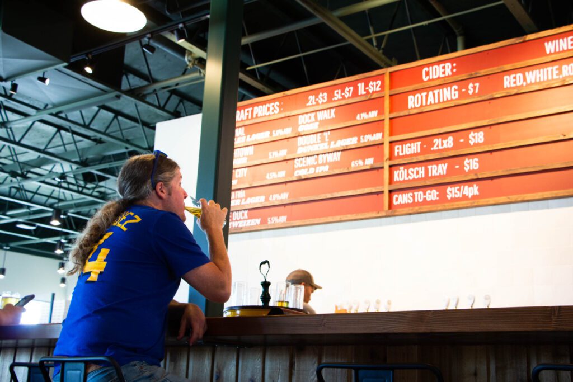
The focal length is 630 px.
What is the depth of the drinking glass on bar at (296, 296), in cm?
270.9
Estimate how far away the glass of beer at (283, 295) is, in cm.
269.5
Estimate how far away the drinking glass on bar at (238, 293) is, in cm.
274.2
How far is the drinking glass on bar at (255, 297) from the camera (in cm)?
270.9
